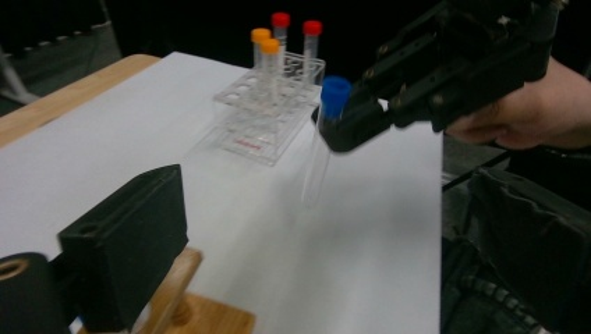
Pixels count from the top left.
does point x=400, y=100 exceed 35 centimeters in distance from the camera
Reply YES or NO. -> NO
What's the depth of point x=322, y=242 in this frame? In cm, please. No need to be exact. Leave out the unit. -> 29
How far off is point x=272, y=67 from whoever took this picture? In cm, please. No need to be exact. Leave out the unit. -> 37
